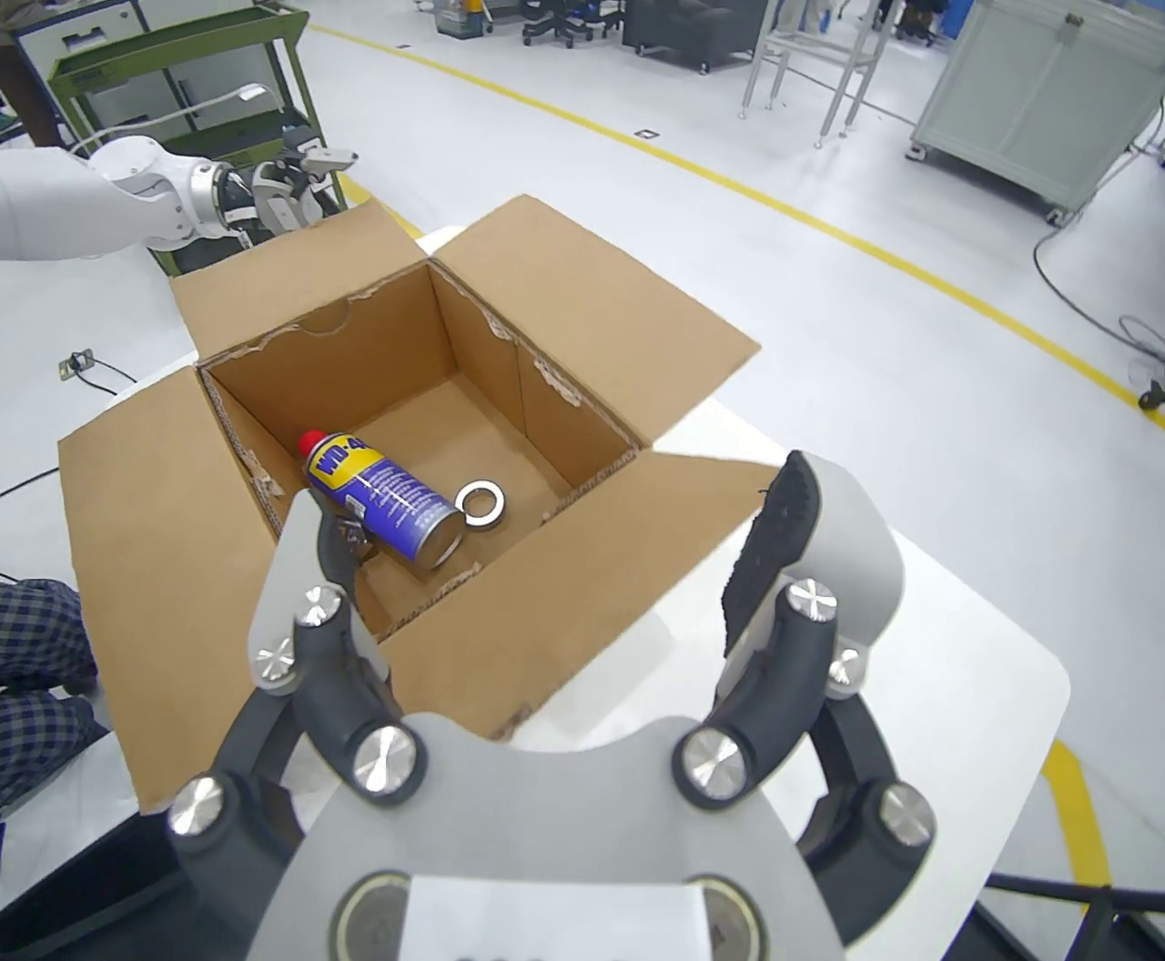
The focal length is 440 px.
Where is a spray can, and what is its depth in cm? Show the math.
Pixel: (390, 501)
Endpoints: (359, 519), (398, 465)
Span in the image = sqrt((398 - 359)^2 + (519 - 465)^2) = 67 px
Physical span: about 5.9 cm
Depth = focal length * physical span / span in the image = 440 * 5.9 / 67 = 38.7 cm
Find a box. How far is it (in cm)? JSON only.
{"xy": [528, 359], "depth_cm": 36.6}
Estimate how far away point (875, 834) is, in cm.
5.7
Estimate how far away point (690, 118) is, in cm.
250.4
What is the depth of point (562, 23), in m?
3.182
